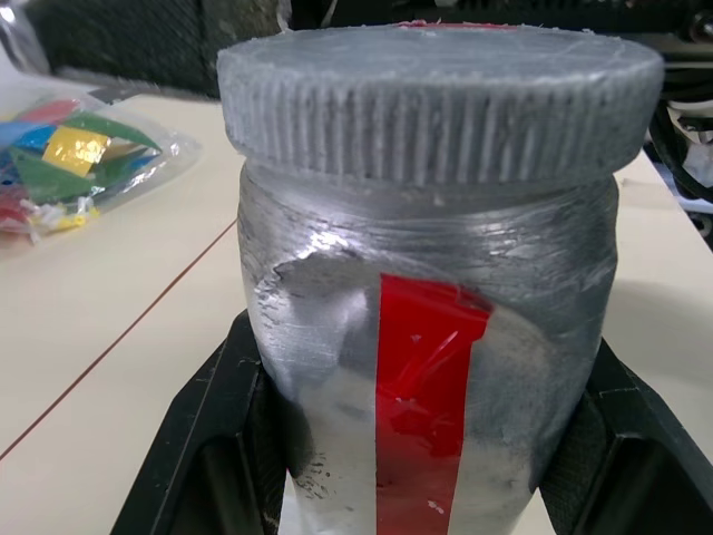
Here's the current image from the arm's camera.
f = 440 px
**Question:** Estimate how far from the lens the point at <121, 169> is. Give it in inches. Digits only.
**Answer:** 14.6

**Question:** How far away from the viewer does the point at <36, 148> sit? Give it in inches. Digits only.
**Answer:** 13.6

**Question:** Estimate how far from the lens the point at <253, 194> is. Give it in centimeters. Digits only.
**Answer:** 5.9

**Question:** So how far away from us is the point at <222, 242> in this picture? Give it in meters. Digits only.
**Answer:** 0.348

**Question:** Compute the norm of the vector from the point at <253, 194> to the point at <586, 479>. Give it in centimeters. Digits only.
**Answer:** 6.1

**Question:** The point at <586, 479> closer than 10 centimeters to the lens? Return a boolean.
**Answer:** True

